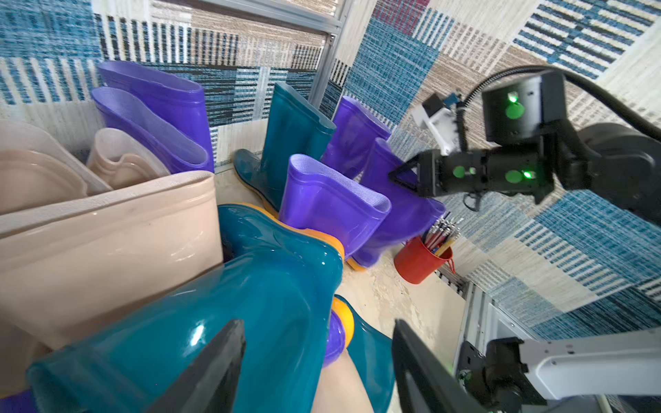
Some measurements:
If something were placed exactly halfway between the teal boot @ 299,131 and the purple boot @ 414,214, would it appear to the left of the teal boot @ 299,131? no
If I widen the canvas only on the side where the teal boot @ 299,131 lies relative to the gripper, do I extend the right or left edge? left
